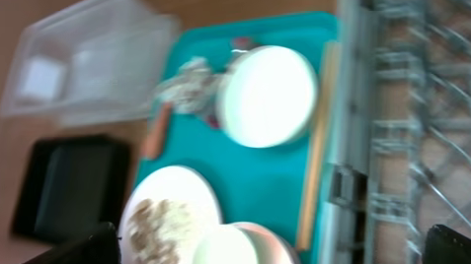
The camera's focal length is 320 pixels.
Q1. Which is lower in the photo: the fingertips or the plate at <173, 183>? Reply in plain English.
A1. The fingertips are lower in the photo.

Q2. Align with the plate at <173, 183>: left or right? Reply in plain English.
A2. To reach the plate at <173, 183>, the hand has to go left.

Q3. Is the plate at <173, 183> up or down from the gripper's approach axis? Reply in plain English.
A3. In the gripper frame, the vertical direction toward the plate at <173, 183> is down.

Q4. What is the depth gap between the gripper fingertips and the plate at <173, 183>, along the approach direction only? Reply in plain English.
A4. The remaining forward travel before the fingers are even with the plate at <173, 183> is 11.8 inches.

